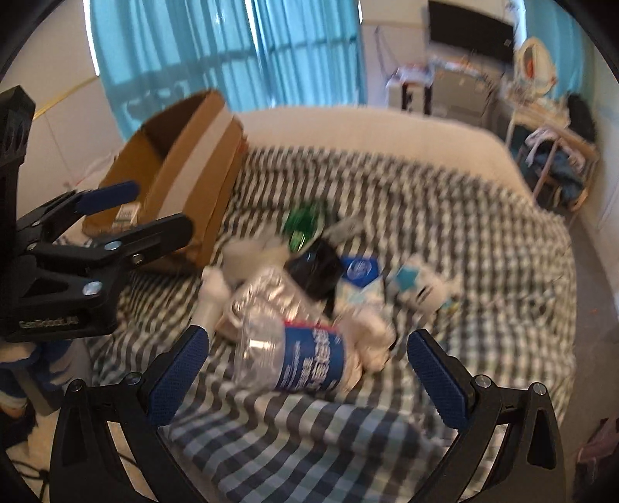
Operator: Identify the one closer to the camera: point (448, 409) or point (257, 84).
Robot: Point (448, 409).
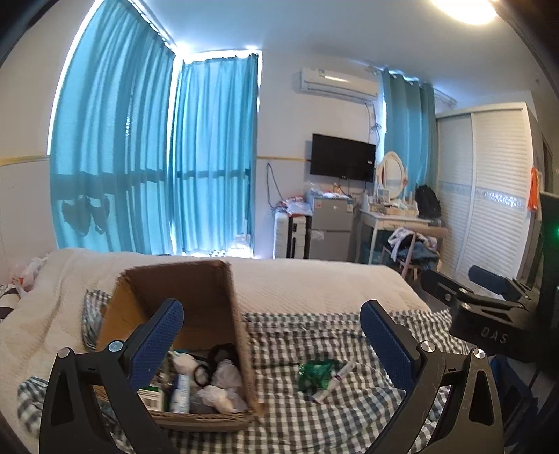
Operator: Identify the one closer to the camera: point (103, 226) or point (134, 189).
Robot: Point (103, 226).
